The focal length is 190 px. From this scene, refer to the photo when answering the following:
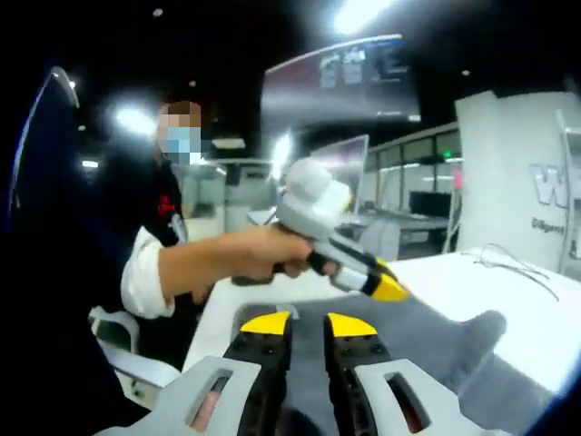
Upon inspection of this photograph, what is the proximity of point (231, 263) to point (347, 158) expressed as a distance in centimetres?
48.0

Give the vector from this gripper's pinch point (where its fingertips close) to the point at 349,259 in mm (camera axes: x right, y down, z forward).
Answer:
(44, -18, 86)

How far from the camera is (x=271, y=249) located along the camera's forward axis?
216 mm

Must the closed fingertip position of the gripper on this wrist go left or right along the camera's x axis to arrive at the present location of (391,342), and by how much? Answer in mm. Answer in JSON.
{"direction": "right", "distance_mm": 114}

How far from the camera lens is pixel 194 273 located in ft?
0.717

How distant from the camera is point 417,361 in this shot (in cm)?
16.7

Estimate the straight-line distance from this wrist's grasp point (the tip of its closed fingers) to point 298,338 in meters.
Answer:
0.148

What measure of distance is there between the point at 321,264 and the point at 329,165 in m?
0.517

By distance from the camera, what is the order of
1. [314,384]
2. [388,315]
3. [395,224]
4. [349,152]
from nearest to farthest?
[314,384]
[388,315]
[349,152]
[395,224]

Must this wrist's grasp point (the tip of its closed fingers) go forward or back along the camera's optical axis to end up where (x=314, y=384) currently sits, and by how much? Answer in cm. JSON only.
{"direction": "forward", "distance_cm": 2.8}

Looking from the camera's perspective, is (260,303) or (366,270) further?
(260,303)

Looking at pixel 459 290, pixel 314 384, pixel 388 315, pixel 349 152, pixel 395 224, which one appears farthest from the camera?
pixel 395 224

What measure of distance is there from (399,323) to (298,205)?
24.6 centimetres

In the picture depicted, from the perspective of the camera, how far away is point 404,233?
6.403 ft

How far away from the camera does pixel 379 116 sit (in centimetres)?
46.1

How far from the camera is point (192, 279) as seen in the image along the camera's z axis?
0.220m

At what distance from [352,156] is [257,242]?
439 mm

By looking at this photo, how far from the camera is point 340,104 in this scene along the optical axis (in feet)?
1.706

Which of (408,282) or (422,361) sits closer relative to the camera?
(422,361)

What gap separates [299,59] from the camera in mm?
566

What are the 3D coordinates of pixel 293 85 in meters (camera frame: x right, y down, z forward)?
(-0.031, -0.544, 0.606)

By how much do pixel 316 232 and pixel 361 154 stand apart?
0.386 m

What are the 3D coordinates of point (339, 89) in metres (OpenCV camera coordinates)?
(0.125, -0.446, 0.508)

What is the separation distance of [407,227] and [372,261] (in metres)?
2.004

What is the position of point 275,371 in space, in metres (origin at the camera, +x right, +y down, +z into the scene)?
(-0.010, 0.055, 0.058)

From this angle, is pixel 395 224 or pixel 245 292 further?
pixel 395 224

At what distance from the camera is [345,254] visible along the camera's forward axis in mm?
218
